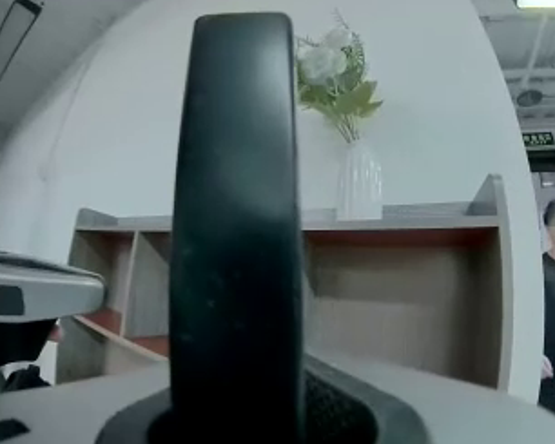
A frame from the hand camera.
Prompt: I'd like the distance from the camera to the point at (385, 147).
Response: Around 466 mm.

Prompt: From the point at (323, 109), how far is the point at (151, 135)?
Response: Just about 674 mm.

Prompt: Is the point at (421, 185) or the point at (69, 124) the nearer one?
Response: The point at (421, 185), by the look of it.

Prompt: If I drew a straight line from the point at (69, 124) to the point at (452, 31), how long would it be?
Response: Straight line: 1865 mm.

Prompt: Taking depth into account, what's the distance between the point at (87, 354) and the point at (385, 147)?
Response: Somewhere around 927 mm.

